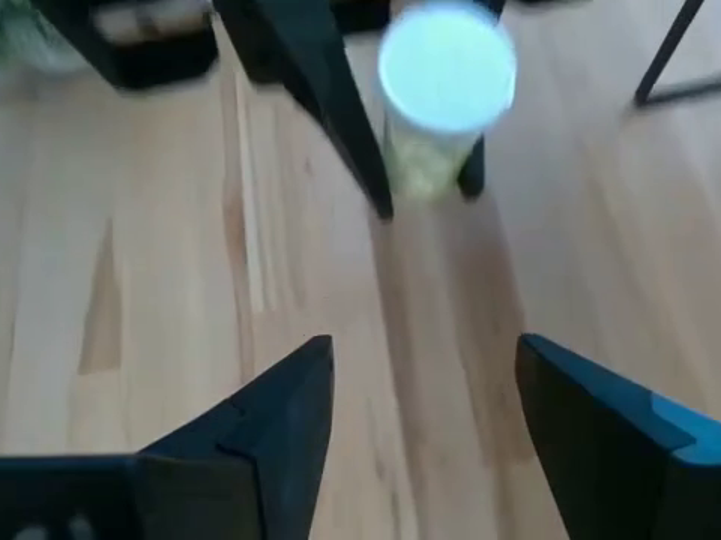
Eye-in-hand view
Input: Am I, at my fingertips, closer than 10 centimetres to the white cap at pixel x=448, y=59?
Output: yes
